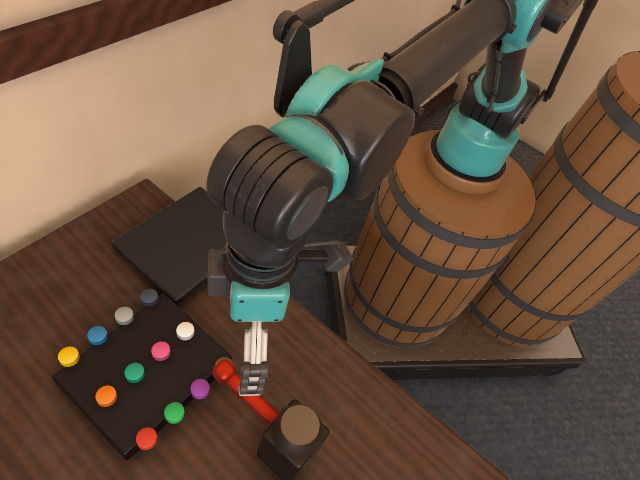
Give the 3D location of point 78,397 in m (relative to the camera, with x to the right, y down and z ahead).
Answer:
(-0.356, 0.232, 0.729)

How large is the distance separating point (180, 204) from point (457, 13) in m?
0.645

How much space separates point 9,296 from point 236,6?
71.1 centimetres

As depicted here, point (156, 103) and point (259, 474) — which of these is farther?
point (156, 103)

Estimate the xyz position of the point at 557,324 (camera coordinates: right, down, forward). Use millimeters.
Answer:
(721, 256, 1503)

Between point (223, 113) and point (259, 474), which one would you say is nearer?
point (259, 474)

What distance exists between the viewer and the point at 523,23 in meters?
0.621

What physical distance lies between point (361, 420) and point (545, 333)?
3.196ft

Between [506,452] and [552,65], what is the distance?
5.739 ft

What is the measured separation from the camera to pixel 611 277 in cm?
129.2

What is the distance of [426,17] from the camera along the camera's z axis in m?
1.864

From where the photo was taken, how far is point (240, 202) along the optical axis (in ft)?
1.170

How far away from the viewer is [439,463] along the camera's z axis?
796 mm

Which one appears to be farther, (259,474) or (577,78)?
(577,78)

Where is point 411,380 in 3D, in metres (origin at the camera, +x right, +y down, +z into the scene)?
(0.308, 0.472, 1.665)

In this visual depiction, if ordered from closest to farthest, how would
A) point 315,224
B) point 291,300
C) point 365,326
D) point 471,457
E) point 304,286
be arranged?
point 471,457 → point 291,300 → point 365,326 → point 304,286 → point 315,224

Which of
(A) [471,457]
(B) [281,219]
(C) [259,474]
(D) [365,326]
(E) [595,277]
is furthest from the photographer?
(D) [365,326]

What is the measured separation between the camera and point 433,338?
5.061 ft

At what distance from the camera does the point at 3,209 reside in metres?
0.885

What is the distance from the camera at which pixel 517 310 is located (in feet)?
4.909

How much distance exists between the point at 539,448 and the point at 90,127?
5.216 ft

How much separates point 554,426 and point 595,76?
155.2 centimetres

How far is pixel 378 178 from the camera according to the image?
44.9 centimetres
